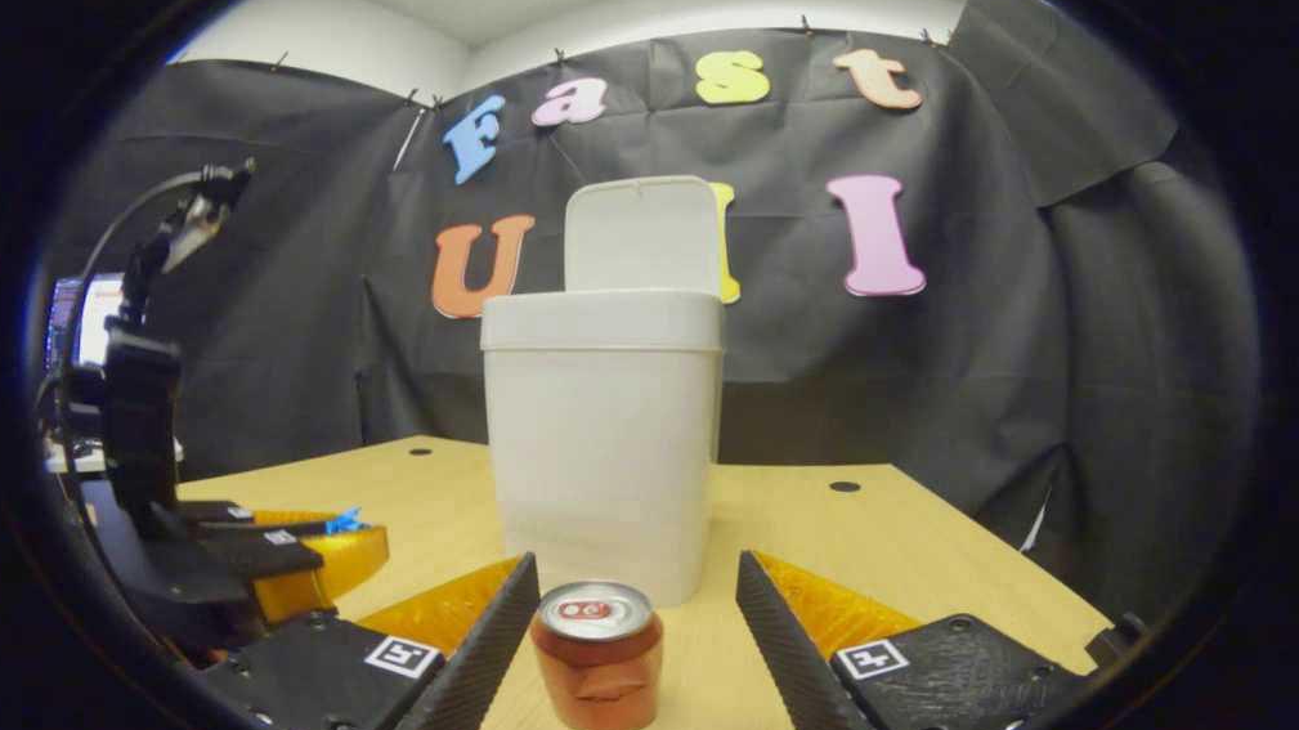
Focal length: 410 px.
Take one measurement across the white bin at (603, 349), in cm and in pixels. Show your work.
Physical size ≈ 18.3 cm
Edge pixels: (485, 392), (719, 392)
Apparent size = 719 − 485 = 234 px
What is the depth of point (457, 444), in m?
0.921
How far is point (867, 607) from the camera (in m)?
0.093
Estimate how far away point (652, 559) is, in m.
0.313
